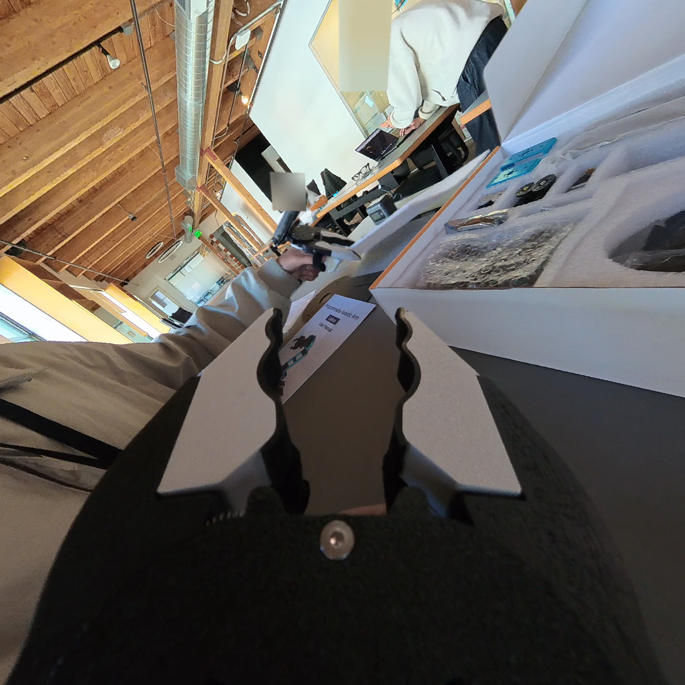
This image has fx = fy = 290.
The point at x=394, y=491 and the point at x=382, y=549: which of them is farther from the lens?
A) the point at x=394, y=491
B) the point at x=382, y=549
A
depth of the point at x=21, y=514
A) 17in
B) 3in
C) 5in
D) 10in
D
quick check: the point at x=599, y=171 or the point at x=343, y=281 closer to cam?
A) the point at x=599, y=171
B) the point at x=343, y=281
A
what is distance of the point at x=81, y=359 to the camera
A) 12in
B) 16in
B
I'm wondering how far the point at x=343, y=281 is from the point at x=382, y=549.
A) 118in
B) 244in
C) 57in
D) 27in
D
